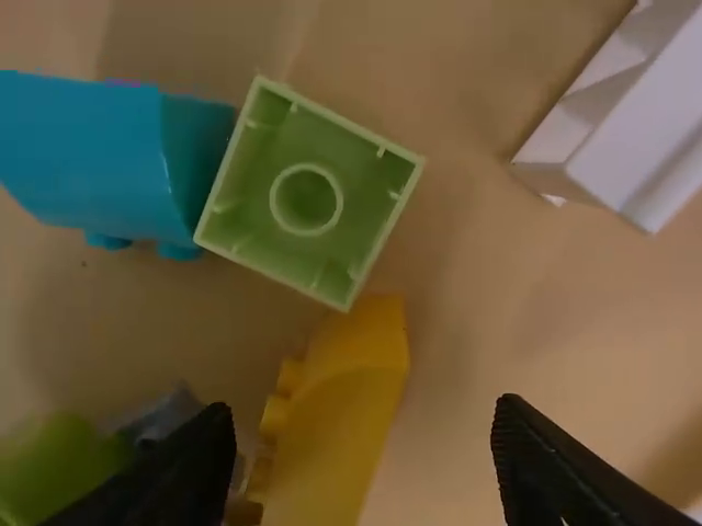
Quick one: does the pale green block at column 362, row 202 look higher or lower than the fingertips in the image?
The pale green block at column 362, row 202 is higher in the image.
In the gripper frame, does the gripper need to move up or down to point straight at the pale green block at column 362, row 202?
It's up.
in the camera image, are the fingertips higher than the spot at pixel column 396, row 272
No.
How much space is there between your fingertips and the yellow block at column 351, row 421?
It measures 1.5 cm.
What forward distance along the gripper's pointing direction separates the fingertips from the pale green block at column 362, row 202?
1.1 cm or so.
